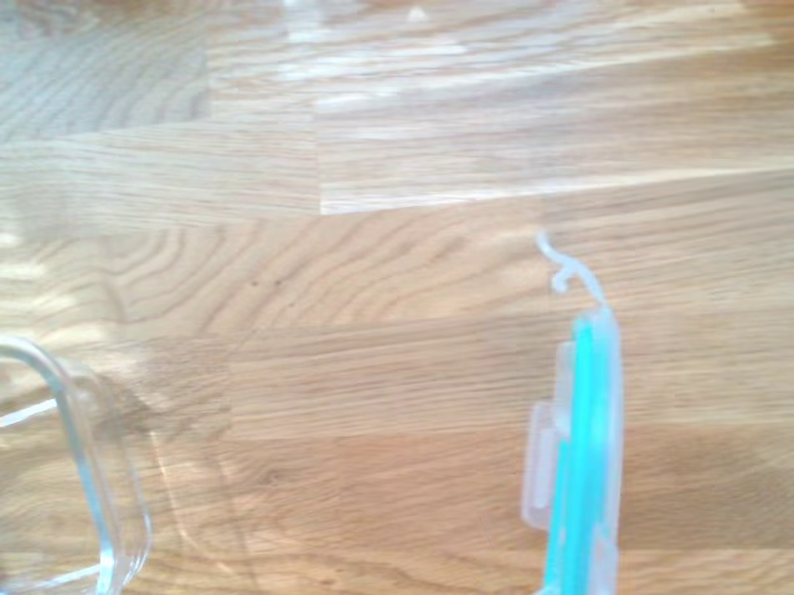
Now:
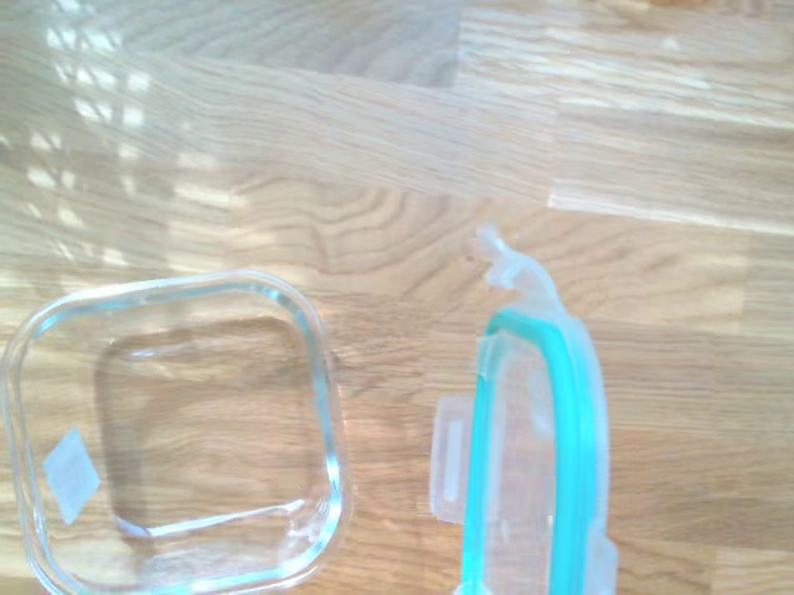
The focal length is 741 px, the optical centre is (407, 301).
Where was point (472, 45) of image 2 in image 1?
[220, 70]
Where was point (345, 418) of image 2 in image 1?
[163, 465]
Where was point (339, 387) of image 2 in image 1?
[153, 434]
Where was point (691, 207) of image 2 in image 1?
[470, 183]
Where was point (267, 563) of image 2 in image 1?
out of view
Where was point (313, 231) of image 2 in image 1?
[105, 285]
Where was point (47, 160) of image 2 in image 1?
out of view
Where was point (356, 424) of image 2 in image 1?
[175, 469]
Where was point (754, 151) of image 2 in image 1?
[529, 106]
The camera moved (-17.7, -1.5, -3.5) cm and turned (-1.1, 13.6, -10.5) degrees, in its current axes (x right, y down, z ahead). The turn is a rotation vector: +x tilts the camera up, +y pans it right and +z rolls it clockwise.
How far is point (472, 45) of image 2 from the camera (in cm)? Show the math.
In image 1: (220, 70)
Lens distortion: small
Corrected for the turn = (220, 70) rotated by (1.1, -13.6, 10.5) degrees = (69, -17)
Shift in x = 69 - 472 = -403 px
Pixels from centre = 69 - 407 = -338 px
Depth = (focal length · move right - pixels from centre · move ahead) / shift = (741 · (-17.7) - (-338) · (-3.5)) / (-403) = (-13115.7 - 1183) / (-403) = -14298.7 / (-403) = 35.5 cm
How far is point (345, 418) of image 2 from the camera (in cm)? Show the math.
In image 1: (163, 465)
Lens distortion: small
Corrected for the turn = (163, 465) rotated by (1.1, -13.6, 10.5) degrees = (-80, 399)
Shift in x = -80 - 345 = -425 px
Pixels from centre = -80 - 407 = -487 px
Depth = (focal length · move right - pixels from centre · move ahead) / shift = (741 · (-17.7) - (-487) · (-3.5)) / (-425) = (-13115.7 - 1704.5) / (-425) = -14820.2 / (-425) = 34.9 cm
